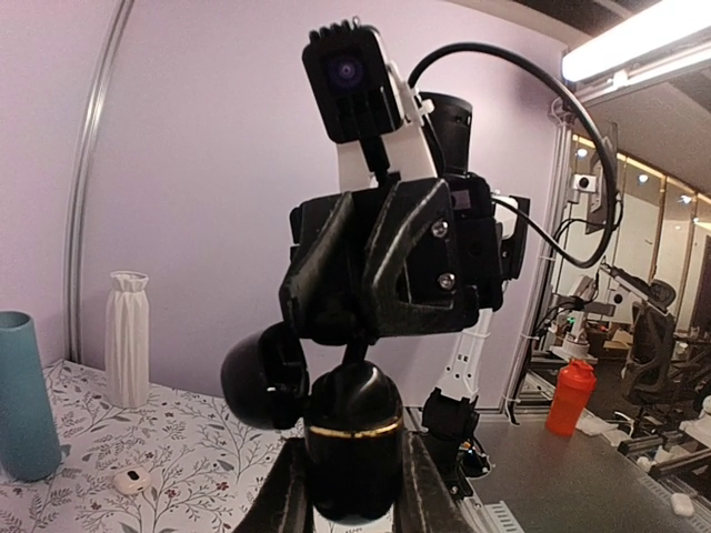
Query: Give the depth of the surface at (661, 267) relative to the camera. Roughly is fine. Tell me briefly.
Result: Looks like 141 in.
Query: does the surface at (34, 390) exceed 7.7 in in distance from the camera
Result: Yes.
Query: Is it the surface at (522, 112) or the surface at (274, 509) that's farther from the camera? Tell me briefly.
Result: The surface at (522, 112) sits farther back.
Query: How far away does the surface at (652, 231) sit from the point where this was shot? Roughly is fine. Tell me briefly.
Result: Roughly 145 in.
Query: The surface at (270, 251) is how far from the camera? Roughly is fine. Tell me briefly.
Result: The surface at (270, 251) sits about 29 in away.
